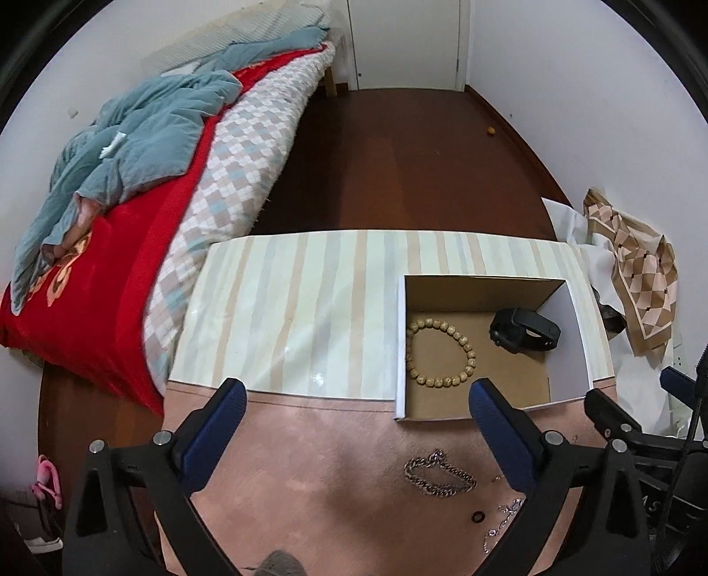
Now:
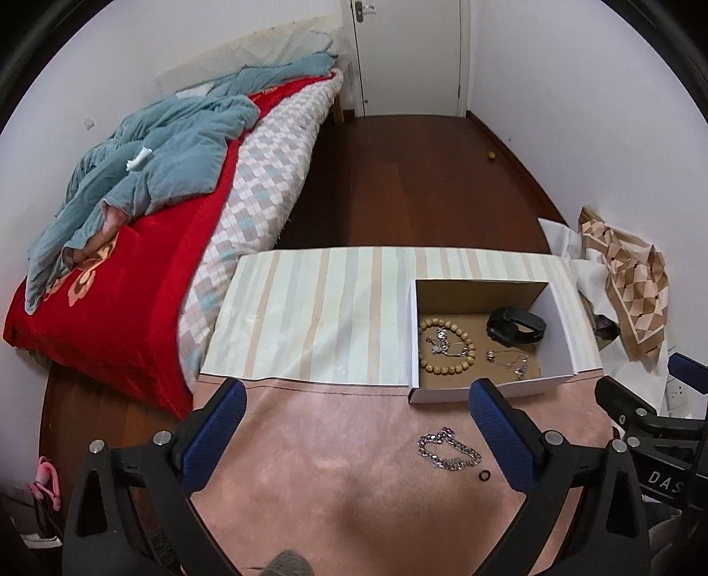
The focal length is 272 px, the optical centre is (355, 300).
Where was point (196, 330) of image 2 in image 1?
[162, 332]
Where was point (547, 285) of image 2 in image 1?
[562, 283]
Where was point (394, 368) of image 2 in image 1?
[379, 379]
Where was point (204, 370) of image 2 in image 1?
[172, 377]
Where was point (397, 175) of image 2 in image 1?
[391, 150]
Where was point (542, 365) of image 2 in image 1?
[551, 374]
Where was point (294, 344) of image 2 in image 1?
[265, 348]
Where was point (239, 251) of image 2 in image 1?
[209, 238]
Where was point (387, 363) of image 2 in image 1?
[371, 373]
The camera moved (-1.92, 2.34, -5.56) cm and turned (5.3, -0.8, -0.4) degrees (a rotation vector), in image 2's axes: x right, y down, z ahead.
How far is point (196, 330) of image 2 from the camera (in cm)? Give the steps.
Match in image 1: (162, 332)
Lens distortion: too large to triangulate
Depth ≈ 34.2 cm
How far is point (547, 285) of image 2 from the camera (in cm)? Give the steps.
Match in image 1: (562, 283)
Lens distortion: too large to triangulate
Depth ≈ 27.4 cm
